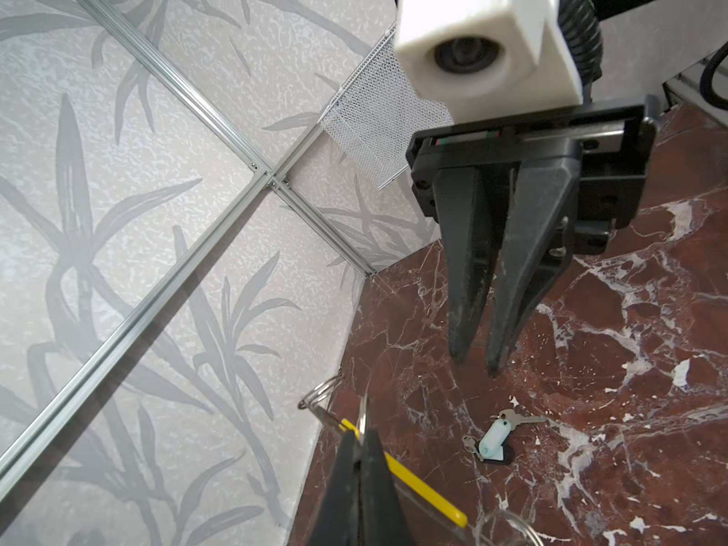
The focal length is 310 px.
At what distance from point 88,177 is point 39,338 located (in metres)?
0.268

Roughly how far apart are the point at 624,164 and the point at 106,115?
801 millimetres

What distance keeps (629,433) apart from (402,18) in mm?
379

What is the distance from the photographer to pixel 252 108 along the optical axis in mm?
722

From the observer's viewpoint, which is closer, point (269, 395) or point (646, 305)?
point (646, 305)

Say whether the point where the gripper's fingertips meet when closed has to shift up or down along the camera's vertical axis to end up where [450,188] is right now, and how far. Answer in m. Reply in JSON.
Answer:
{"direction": "up", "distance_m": 0.087}

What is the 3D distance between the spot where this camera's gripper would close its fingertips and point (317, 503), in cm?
52.7

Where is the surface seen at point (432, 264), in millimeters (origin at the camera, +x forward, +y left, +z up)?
(699, -156, 18)

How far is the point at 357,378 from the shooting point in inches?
25.25

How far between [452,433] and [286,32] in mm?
734

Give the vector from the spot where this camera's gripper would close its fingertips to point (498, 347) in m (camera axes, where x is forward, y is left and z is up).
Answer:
(0.027, -0.054, 0.023)

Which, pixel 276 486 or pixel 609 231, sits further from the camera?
pixel 276 486

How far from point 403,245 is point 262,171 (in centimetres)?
42.6

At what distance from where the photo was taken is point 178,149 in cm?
67.2

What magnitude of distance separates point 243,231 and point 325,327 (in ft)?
0.971

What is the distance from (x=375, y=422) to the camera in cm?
53.1

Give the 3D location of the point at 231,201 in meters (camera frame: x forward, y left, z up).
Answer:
(0.720, 0.314, 0.158)

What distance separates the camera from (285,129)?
0.739m

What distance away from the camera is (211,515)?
0.486m

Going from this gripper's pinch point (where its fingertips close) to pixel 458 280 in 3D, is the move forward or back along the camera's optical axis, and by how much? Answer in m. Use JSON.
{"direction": "forward", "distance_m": 0.036}

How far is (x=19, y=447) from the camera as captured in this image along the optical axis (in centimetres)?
35.3

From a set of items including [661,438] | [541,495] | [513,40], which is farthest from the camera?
[541,495]

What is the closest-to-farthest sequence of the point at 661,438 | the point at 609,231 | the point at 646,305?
the point at 609,231
the point at 661,438
the point at 646,305

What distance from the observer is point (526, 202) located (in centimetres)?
12.2

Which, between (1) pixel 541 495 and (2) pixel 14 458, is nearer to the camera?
(1) pixel 541 495

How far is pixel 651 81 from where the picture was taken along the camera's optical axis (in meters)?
0.526

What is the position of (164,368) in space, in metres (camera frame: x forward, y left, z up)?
(0.513, 0.336, -0.150)
